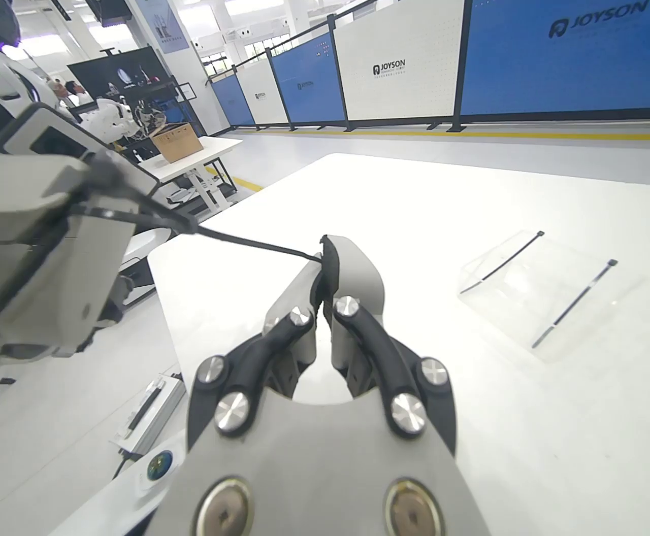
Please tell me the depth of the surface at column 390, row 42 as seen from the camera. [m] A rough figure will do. 2.12 metres or so.
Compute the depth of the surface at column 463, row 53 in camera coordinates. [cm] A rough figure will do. 181 centimetres, roughly.
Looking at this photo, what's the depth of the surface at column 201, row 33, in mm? Somewhere near 4261 millimetres.
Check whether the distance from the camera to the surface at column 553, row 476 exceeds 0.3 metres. no
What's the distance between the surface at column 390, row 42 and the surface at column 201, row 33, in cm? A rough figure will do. It's about 427 centimetres.
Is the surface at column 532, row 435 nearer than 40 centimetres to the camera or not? yes
